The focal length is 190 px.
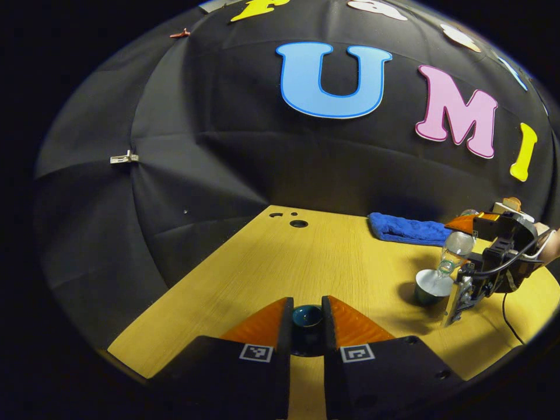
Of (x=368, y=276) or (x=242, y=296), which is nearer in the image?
(x=242, y=296)

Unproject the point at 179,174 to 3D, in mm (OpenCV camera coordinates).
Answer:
(-340, -135, 562)

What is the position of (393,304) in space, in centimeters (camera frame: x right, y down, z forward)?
(17.7, 17.5, 22.9)

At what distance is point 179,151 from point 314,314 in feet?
2.108

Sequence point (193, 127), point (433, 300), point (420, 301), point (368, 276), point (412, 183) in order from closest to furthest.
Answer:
point (433, 300), point (420, 301), point (368, 276), point (412, 183), point (193, 127)

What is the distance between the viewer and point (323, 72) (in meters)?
0.386

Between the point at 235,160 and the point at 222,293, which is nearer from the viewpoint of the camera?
the point at 222,293

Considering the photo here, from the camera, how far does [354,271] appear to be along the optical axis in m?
0.336

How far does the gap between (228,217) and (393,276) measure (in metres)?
0.585

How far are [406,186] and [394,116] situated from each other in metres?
0.261

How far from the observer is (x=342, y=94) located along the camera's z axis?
0.411 m

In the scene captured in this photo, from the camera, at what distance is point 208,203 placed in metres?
0.643

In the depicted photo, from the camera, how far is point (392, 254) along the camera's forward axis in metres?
0.399

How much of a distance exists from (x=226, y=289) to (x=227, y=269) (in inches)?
2.37

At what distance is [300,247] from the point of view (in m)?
0.434

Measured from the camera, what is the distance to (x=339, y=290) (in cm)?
27.7

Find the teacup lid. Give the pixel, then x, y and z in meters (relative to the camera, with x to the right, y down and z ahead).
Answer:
(307, 318), at (0.016, 0.085, 0.111)

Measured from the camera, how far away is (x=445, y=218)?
506 millimetres
